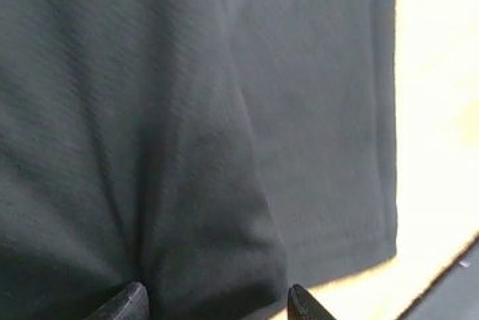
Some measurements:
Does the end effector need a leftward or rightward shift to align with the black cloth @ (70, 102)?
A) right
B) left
B
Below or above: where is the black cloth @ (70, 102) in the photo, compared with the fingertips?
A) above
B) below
A
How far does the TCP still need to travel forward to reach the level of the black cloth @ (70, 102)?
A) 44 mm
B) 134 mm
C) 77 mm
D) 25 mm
D
